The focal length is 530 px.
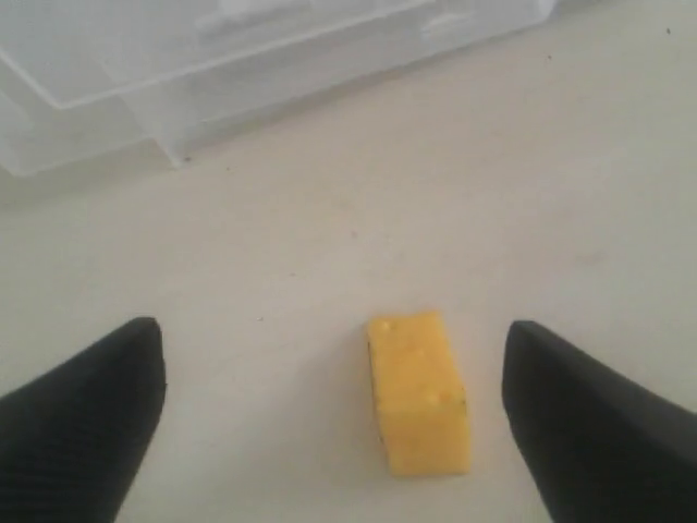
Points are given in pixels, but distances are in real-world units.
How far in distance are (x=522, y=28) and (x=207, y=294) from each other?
0.258 metres

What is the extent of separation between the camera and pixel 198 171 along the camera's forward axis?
14.06 inches

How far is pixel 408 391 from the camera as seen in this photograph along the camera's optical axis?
21.8cm

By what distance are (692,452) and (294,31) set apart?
0.882 ft

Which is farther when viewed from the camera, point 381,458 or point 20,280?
point 20,280

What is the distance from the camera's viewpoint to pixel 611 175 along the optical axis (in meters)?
0.294

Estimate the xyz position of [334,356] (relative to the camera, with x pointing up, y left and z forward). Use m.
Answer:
(-0.061, 0.006, 0.275)

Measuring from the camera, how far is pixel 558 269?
274 millimetres

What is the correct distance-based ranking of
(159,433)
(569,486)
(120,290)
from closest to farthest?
(569,486), (159,433), (120,290)

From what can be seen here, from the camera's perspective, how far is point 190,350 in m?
0.293

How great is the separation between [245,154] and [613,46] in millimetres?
244

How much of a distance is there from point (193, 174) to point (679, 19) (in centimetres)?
32.4

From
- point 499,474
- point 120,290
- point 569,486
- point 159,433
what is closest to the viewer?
point 569,486

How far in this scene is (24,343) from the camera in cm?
31.6

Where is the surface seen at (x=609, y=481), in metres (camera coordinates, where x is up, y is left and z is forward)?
(-0.037, -0.040, 0.083)

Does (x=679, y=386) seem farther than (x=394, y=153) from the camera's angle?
No

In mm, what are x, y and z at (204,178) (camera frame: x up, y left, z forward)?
(39, 94, 353)

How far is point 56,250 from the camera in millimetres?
347

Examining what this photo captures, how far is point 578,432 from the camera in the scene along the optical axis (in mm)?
93

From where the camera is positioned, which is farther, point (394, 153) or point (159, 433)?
point (394, 153)

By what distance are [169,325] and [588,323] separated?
0.220 metres

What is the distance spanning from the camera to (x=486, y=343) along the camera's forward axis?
0.262m

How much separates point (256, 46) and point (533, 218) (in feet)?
0.578
